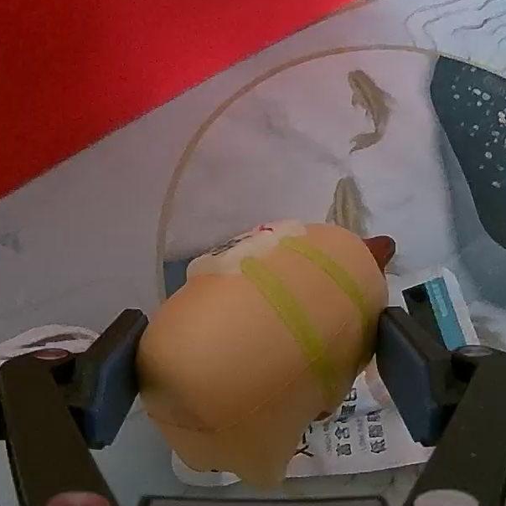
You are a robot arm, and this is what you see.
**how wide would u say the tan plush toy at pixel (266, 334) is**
about 43 mm

